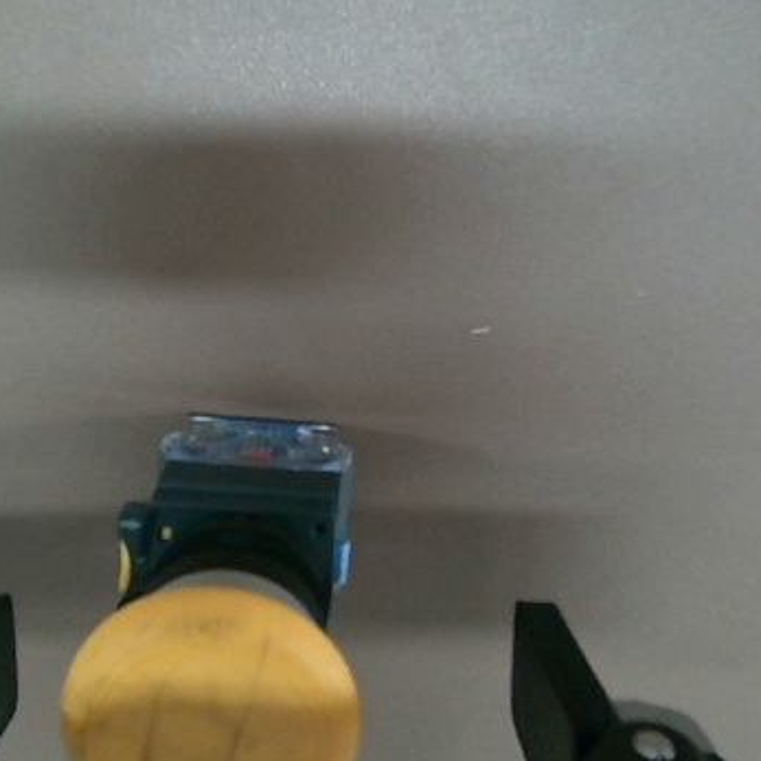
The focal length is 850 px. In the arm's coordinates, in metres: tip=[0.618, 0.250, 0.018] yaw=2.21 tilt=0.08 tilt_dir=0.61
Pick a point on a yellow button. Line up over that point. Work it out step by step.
Yellow button: pixel (209, 716)
Going straight down, the gripper lands at: (277, 568)
Error right in the picture ≈ -0.004 m
Error up in the picture ≈ 0.022 m, ignoring height (the point only appears below the landing spot because of the viewpoint)
Picture right, in the arm's axes = (cos(yaw), sin(yaw)) = (cos(2.21), sin(2.21)) = (-0.597, 0.803)
Picture up, in the arm's axes = (-sin(yaw), cos(yaw)) = (-0.803, -0.597)
Move = error right · picture right + error up · picture up = -0.004 · (-0.597, 0.803) + 0.022 · (-0.803, -0.597) = (-0.015, -0.016) m
Target = tip + move = (0.618, 0.250) + (-0.015, -0.016) = (0.603, 0.234) m
Distance to move = √((-0.015)² + (-0.016)²) = 0.022 m
Lined up already (within 0.02 m)? 0.022 ≥ 0.02, so no
